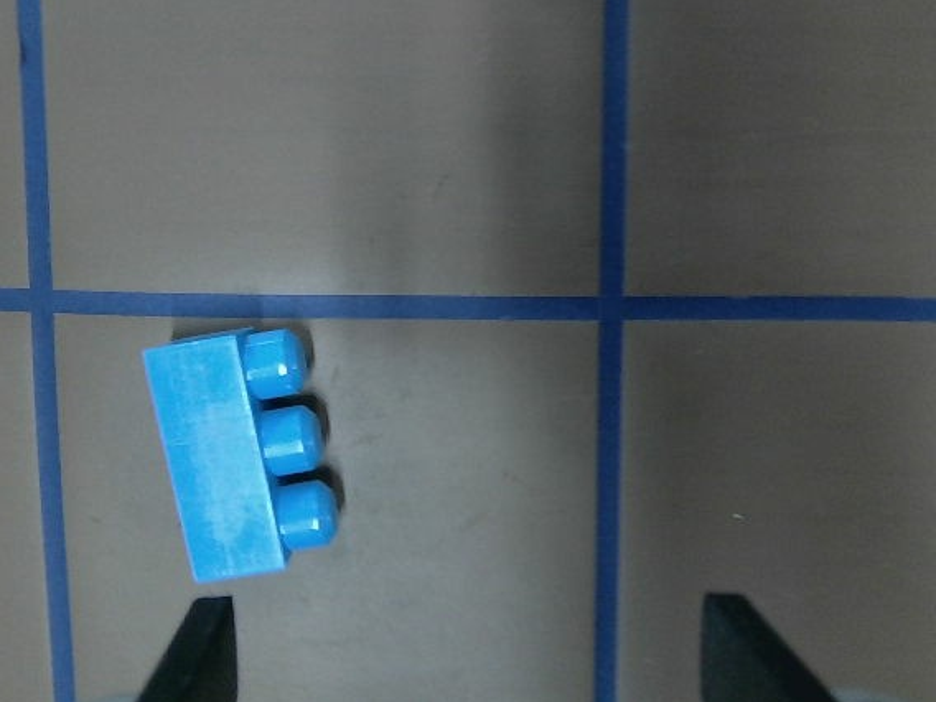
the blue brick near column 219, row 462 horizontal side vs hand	left
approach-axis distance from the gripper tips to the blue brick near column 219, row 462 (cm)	13
